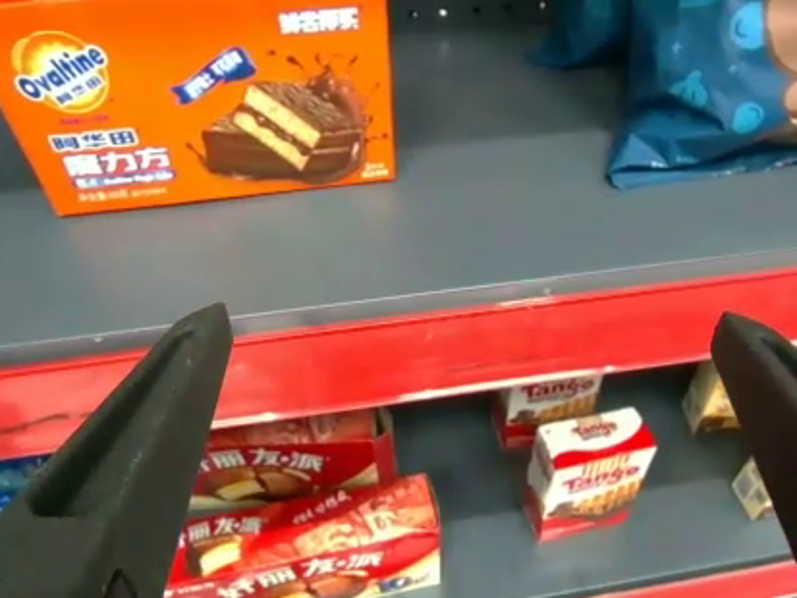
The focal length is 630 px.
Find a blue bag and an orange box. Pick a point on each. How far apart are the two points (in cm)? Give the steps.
Blue bag: pixel (778, 83), depth: about 30.9 cm
Orange box: pixel (184, 99), depth: about 30.6 cm
Difference in the image plane: about 29.2 cm
Depth difference = 30.9 - 30.6 = 0.3 cm
Total distance = sqrt(difference in the image plane^2 + depth difference^2) = sqrt(29.2^2 + 0.3^2) = 29.2 cm
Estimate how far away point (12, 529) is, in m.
0.073
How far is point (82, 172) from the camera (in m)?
0.319
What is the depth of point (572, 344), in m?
0.302
